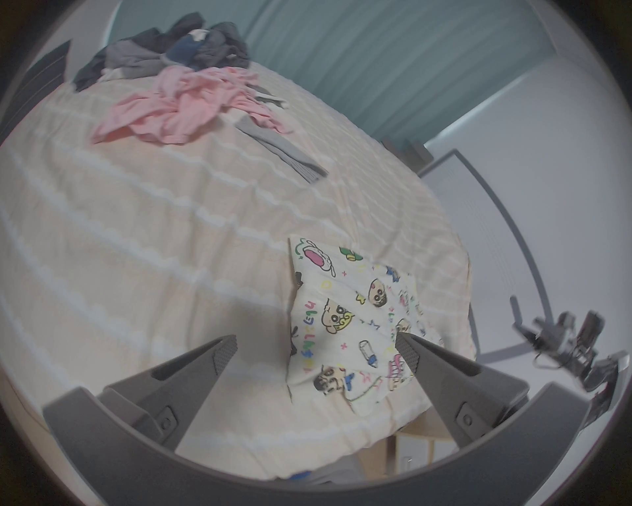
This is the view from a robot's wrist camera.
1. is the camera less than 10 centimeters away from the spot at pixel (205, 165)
no
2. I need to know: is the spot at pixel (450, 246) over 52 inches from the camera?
no
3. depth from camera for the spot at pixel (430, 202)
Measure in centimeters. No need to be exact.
Maybe 77 centimeters.
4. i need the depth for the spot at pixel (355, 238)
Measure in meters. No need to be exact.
Maybe 0.34 meters.
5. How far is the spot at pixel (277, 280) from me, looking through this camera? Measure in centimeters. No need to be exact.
21 centimeters or so.
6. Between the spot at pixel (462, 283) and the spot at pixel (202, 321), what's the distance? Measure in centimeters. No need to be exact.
roughly 93 centimeters
